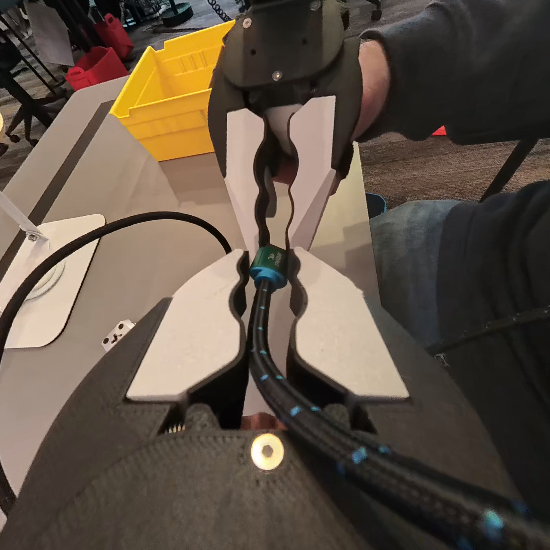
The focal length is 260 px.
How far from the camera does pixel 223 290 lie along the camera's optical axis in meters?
0.096

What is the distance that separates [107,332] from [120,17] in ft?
15.031

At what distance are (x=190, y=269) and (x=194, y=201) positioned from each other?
12.5 cm

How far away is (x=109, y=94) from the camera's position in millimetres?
672

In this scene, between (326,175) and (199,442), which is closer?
(199,442)

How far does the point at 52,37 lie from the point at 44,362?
12.392 feet

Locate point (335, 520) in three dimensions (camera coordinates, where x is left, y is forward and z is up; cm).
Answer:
(-0.9, 4.2, -3.9)

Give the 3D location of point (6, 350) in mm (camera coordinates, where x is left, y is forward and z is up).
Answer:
(373, 352, -104)

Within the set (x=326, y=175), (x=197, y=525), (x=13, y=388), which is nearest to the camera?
(x=197, y=525)

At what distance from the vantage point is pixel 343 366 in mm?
70

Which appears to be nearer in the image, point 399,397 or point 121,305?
point 399,397

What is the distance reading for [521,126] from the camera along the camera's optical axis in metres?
0.240

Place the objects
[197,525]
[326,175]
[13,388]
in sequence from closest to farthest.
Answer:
1. [197,525]
2. [326,175]
3. [13,388]

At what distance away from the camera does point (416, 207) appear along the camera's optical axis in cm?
36.1

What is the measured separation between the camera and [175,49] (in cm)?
47.5

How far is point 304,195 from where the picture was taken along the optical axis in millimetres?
143

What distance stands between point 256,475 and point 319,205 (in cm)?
12.6

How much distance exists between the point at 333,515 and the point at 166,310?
0.069 metres

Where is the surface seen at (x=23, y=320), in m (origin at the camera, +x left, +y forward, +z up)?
(0.363, 0.365, -0.065)

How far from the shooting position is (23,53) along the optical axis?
10.322ft

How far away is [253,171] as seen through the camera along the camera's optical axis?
0.497 ft

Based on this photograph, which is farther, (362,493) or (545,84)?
(545,84)

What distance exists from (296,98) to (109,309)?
0.340 meters
